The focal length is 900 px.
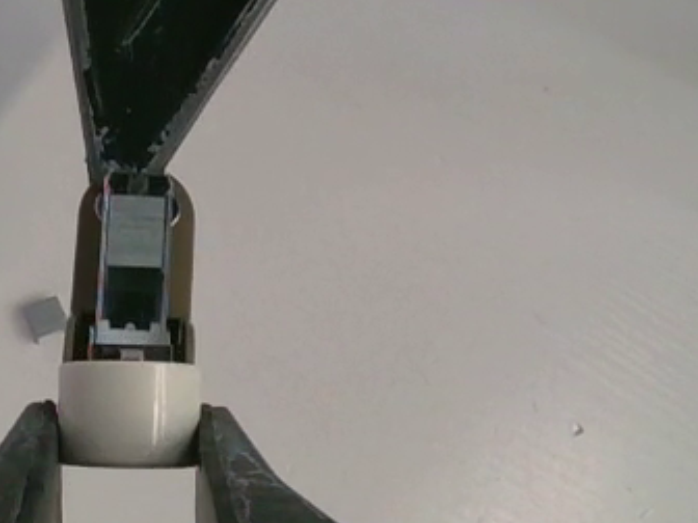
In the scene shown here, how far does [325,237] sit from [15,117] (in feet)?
0.431

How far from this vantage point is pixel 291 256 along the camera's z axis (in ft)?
1.163

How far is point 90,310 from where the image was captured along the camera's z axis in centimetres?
17.5

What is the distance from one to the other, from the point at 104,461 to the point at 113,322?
5.1 cm

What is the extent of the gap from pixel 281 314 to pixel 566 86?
0.178m

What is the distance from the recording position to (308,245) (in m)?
0.359

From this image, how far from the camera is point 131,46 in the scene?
0.670 feet

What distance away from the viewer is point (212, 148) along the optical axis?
36.3cm

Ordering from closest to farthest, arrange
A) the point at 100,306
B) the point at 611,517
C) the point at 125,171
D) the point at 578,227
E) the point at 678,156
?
the point at 100,306, the point at 125,171, the point at 611,517, the point at 578,227, the point at 678,156

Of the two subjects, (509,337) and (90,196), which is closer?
(90,196)

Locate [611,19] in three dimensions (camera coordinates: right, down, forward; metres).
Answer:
(0.116, -0.111, 0.459)

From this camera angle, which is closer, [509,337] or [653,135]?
[509,337]

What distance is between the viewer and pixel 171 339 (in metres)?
0.175

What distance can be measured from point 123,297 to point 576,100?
30.1 centimetres

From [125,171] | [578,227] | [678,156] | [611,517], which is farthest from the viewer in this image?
[678,156]

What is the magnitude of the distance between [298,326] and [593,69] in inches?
7.64

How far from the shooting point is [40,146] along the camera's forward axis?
1.109ft

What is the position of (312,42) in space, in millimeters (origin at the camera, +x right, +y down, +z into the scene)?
(-18, -94, 399)

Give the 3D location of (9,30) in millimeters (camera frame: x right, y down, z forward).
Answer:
(-138, -96, 354)

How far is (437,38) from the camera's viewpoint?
42.2cm

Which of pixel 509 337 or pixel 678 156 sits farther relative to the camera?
pixel 678 156

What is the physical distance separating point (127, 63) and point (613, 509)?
0.254 meters

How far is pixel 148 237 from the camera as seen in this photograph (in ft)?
0.616
